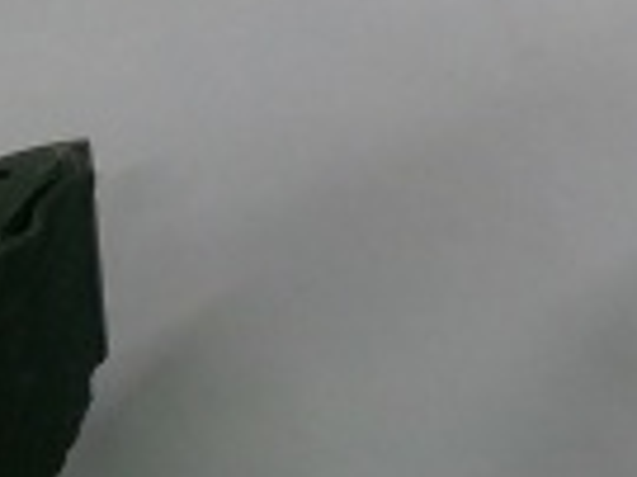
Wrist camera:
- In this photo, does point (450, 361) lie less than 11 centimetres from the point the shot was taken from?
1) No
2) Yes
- 1) No
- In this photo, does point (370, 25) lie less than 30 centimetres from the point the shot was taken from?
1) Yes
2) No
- 1) Yes
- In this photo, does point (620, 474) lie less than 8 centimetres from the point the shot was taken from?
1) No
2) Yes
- 1) No
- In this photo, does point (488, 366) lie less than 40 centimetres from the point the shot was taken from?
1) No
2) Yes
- 2) Yes
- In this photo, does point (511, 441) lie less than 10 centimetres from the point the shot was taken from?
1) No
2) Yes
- 1) No
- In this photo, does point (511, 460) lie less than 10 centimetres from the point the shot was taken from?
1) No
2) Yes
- 1) No
